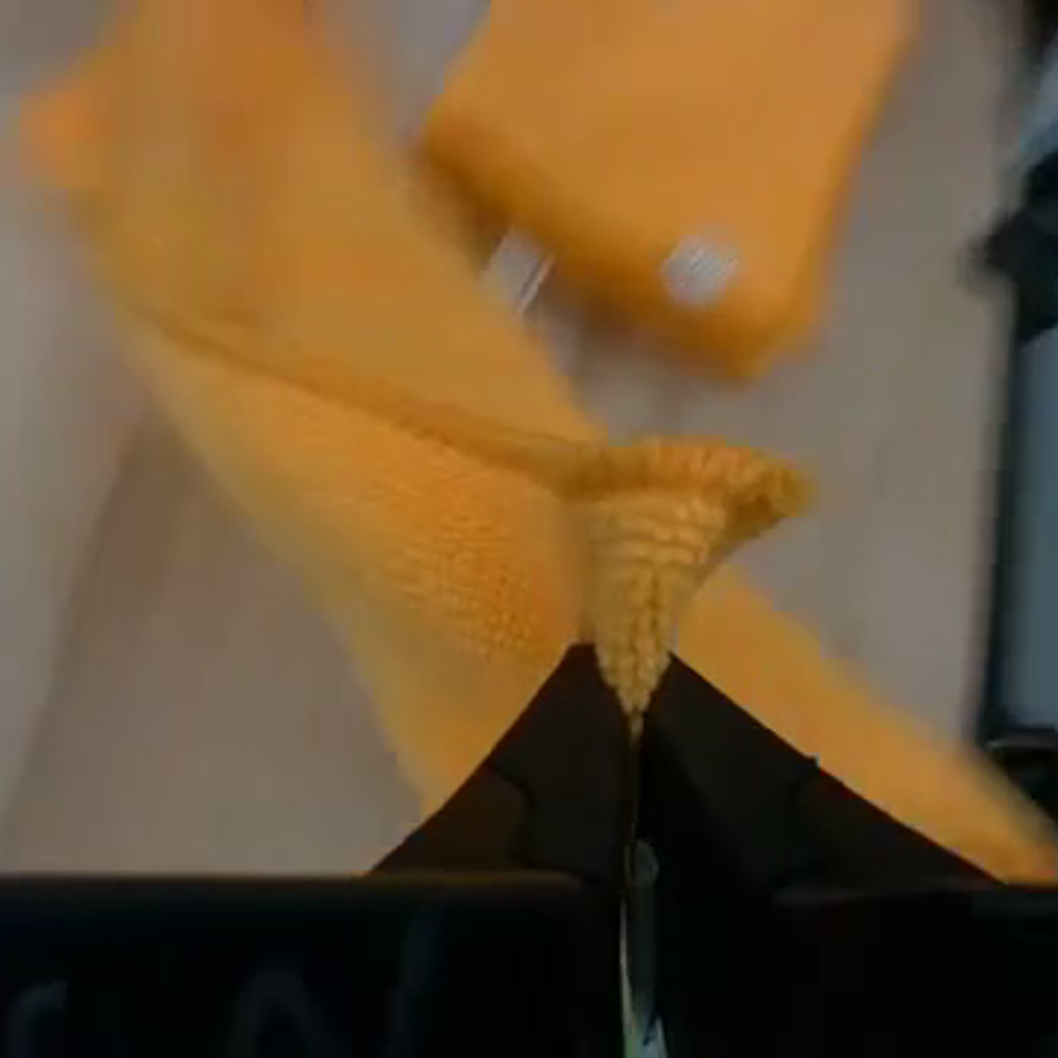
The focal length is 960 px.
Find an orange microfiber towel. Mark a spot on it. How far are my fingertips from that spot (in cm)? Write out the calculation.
Where the fingertips would meet: at (634, 703), depth ≈ 11.0 cm
Orange microfiber towel: at (645, 121), depth ≈ 34.8 cm
Forward = object depth − fingertip depth = 34.8 − 11.0 = 23.8 cm
Right of the fingertips ≈ 2.6 cm
Down from the fingertips ≈ -17.1 cm
Distance = √(forward² + right² + down²) = √(23.8² + 2.6² + (-17.1)²) = 29.4 cm
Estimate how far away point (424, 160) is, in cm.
33.4
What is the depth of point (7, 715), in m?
0.27
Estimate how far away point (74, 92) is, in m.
0.30
